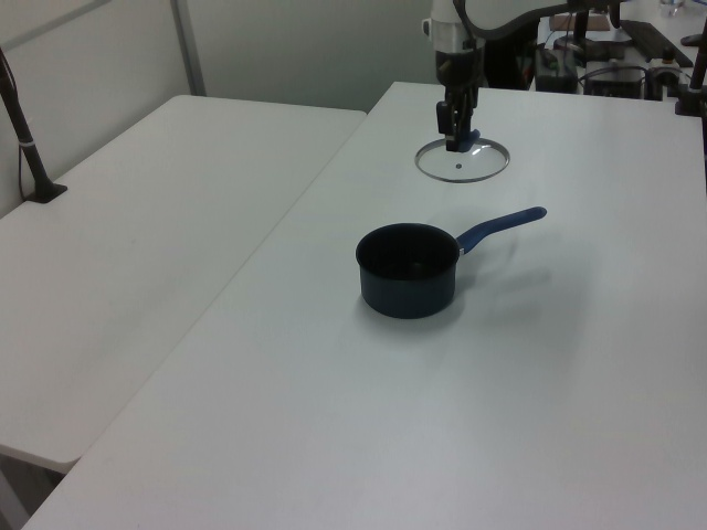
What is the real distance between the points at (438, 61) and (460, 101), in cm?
7.7
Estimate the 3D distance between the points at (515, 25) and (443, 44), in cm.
16.4
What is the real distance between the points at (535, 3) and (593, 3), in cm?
7.4
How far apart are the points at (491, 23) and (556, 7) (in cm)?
8.7
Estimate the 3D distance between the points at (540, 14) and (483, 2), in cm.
7.9
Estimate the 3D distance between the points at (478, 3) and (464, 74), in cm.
18.5
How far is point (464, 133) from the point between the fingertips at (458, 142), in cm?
2.8
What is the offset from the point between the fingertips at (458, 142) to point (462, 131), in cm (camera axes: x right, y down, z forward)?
0.8, -2.3, 1.5
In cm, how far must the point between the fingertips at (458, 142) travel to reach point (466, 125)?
3.6
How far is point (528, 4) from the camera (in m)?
0.90
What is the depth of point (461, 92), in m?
1.13
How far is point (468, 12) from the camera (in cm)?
93.4
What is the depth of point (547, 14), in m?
0.91
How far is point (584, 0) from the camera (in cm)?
87.9
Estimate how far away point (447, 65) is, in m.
1.09
